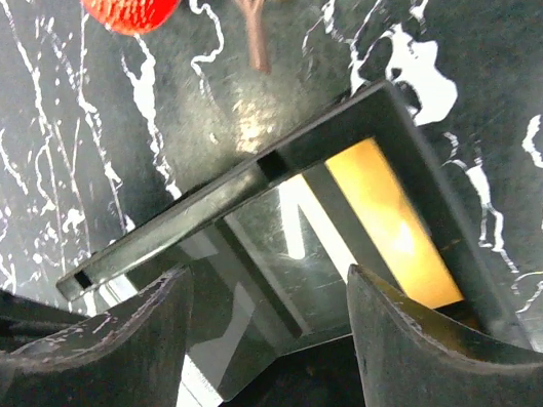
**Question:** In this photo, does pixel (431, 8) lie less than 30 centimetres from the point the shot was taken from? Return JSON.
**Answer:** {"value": true}

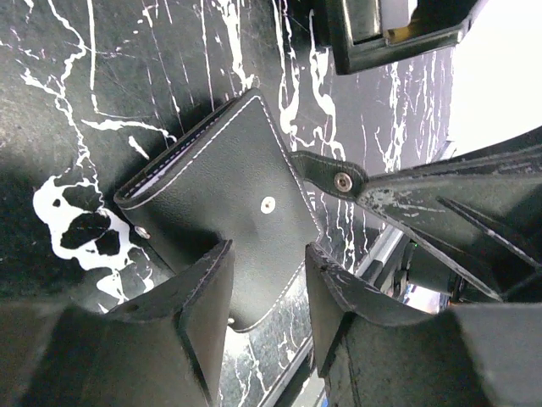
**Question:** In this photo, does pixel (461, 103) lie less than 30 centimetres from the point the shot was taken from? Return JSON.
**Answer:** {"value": false}

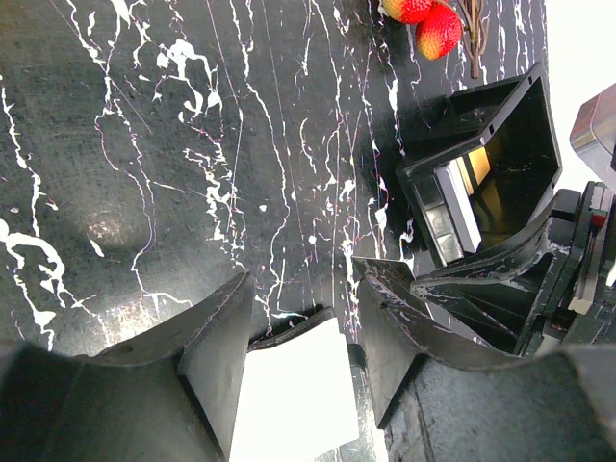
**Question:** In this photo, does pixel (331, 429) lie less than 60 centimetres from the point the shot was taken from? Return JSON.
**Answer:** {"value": true}

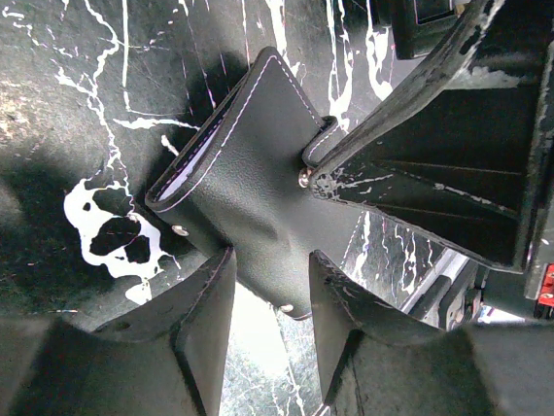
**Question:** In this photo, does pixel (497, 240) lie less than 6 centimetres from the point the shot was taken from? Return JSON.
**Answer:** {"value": false}

